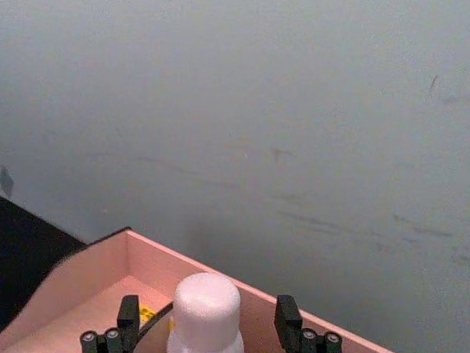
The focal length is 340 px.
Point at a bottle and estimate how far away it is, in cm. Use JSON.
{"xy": [204, 343], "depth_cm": 17.1}
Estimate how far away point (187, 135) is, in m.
0.38
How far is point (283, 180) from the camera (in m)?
0.32
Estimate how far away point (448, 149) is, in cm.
23.5
